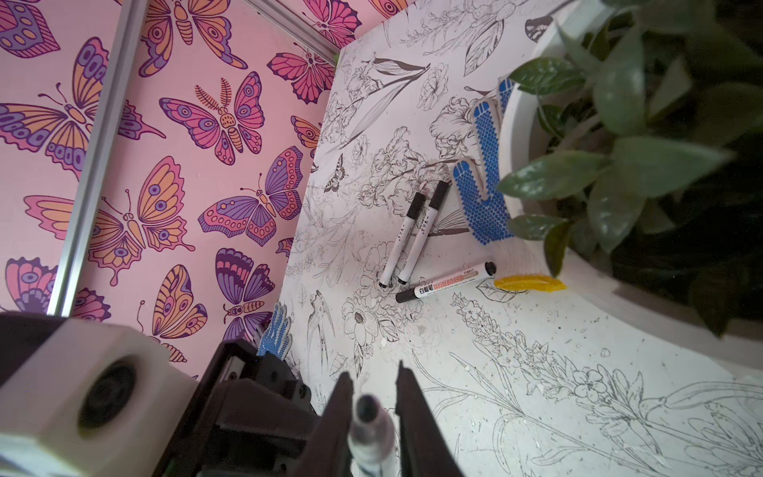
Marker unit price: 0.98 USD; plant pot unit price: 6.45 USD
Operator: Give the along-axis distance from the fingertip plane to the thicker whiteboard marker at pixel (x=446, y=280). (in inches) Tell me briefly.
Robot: Roughly 7.4 in ahead of the tips.
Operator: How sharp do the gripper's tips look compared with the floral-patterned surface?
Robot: The gripper's tips look blurry, while the floral-patterned surface is in clearer focus.
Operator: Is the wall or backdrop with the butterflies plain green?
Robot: No, it's pink
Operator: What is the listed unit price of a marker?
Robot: The listed unit price of a marker is 0.98 USD.
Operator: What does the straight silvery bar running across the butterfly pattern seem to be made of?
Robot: Metal, probably aluminium
